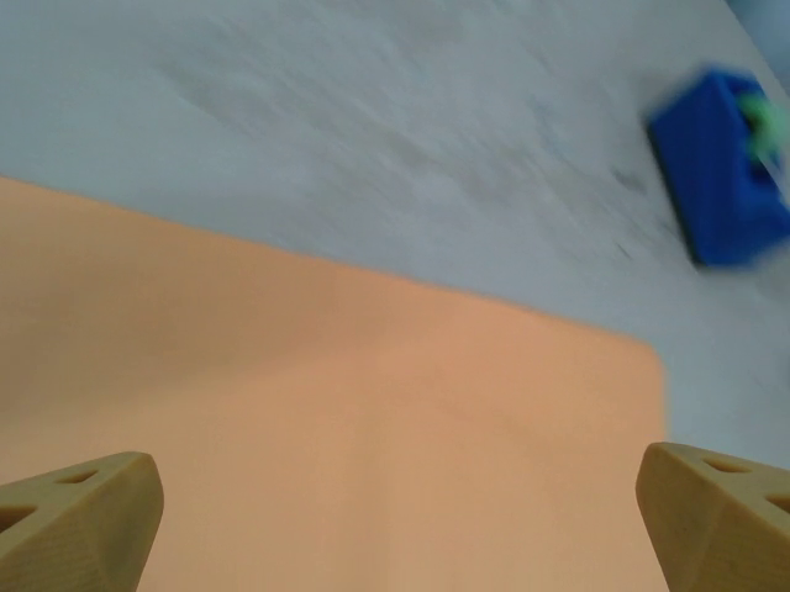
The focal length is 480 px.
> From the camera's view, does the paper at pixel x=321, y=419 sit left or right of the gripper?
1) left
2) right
1
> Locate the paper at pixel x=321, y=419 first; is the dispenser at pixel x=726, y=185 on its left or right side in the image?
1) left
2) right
2
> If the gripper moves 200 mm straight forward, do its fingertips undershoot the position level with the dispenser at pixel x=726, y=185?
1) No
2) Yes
2
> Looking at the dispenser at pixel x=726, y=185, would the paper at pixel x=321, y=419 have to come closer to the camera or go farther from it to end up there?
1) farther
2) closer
1
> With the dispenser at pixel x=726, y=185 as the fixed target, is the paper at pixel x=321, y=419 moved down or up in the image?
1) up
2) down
1
